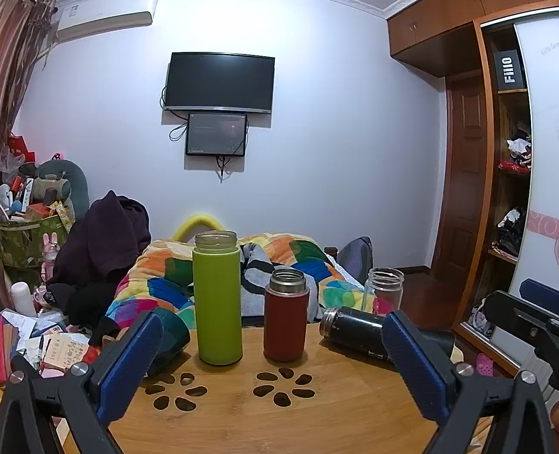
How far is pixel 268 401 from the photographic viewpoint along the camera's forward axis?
0.260 m

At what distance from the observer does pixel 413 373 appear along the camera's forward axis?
0.250ft

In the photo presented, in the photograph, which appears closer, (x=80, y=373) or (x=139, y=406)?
(x=80, y=373)

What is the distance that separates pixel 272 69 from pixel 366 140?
92.4 centimetres

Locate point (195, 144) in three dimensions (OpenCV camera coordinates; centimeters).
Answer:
(-55.2, -54.9, 162.3)

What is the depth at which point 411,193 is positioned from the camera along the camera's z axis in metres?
2.214

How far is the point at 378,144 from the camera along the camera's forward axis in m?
2.023

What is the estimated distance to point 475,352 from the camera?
1.139m

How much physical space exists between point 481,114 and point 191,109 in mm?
2364

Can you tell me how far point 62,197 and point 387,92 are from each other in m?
2.624

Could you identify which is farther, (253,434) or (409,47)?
(409,47)

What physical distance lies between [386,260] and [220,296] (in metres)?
2.254

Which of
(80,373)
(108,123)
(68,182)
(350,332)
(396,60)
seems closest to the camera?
(80,373)

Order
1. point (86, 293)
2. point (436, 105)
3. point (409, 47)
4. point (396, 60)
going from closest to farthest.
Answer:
point (86, 293) → point (409, 47) → point (396, 60) → point (436, 105)

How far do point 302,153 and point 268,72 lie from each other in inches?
25.72

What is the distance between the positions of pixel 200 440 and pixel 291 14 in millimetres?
2386

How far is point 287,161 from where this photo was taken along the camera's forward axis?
186.8 centimetres

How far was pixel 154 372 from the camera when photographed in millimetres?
281

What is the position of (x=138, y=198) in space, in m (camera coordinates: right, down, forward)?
(-0.978, -0.211, 1.653)

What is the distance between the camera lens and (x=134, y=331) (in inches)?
3.29

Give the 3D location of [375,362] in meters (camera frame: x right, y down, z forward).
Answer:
(0.143, 0.199, 0.335)

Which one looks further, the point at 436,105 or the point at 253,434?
the point at 436,105

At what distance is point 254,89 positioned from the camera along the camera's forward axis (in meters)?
1.637
